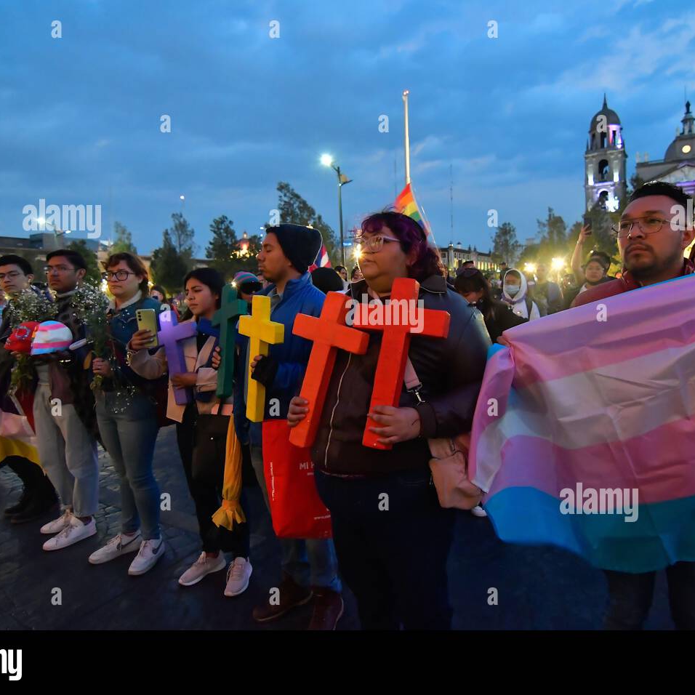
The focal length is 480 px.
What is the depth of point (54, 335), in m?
3.555
